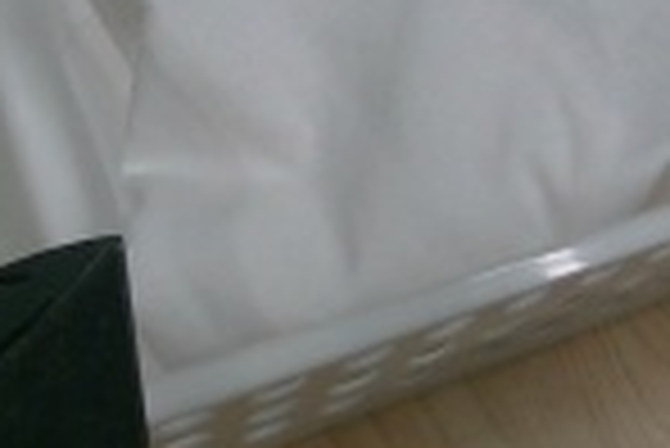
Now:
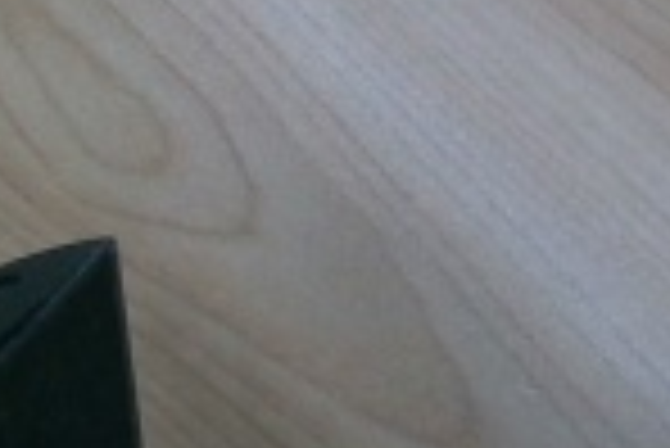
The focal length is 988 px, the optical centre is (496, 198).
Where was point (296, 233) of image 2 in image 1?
out of view
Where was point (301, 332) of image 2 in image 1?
out of view
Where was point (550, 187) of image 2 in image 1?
out of view
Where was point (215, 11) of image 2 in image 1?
out of view
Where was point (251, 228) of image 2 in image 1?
out of view
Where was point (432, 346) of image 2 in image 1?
out of view
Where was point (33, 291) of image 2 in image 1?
on the gripper
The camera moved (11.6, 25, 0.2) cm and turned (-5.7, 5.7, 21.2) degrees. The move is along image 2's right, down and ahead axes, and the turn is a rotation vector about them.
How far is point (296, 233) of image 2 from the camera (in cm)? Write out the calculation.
In image 1: out of view, so can't triangulate
Depth by eye ≈ 12.2 cm
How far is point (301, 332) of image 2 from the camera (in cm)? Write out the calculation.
In image 1: out of view, so can't triangulate
Depth by eye ≈ 11.7 cm
